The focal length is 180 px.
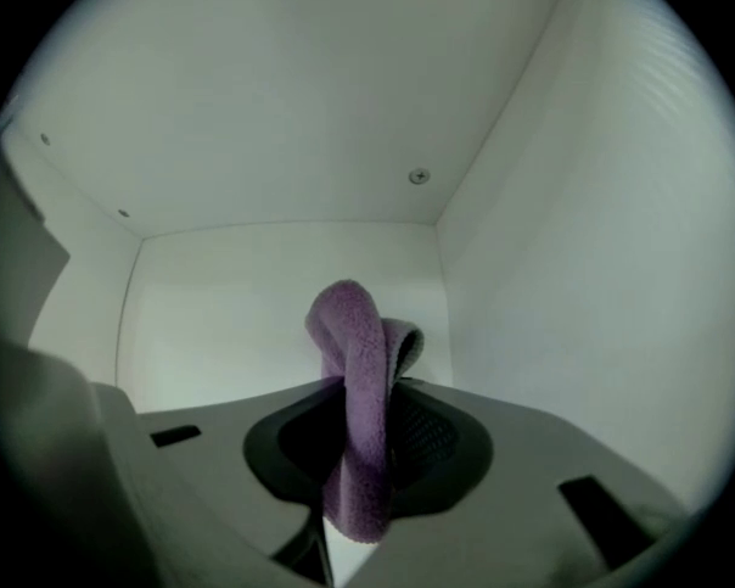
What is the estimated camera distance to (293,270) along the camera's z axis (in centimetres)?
15.6

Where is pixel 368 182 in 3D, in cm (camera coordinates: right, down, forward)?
(0.0, -8.9, 13.1)

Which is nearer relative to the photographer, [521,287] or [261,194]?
[521,287]

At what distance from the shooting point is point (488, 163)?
81mm

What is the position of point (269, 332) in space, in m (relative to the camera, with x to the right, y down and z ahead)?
(-0.082, 0.033, 0.143)

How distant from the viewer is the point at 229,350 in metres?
0.14

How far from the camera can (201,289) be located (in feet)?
0.48

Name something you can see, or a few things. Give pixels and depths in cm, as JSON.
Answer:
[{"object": "cloth", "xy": [354, 404], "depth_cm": 8.5}]

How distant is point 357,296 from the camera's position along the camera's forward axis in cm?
10.0

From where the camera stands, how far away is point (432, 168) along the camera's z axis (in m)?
0.12

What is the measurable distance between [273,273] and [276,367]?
0.266ft

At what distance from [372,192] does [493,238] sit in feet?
0.33

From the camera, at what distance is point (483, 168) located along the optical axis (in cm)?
8.6

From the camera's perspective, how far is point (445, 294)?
0.15 meters

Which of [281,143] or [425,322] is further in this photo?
[425,322]

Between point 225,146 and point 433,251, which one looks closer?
point 225,146

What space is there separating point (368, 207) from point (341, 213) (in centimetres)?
2.7

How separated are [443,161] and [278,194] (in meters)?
0.14
